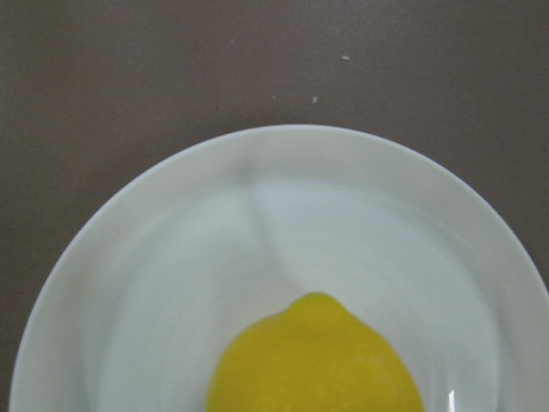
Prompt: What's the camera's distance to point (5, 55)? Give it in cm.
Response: 16.9 centimetres, roughly.

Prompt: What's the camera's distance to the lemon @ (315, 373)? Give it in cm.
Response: 13.8 centimetres, roughly.

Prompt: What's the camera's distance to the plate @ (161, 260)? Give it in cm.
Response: 16.0 centimetres, roughly.

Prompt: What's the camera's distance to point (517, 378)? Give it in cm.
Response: 16.3 centimetres, roughly.

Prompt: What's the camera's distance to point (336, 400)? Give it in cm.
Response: 13.3 centimetres, roughly.

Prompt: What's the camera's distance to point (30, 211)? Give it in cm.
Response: 16.3 centimetres, roughly.

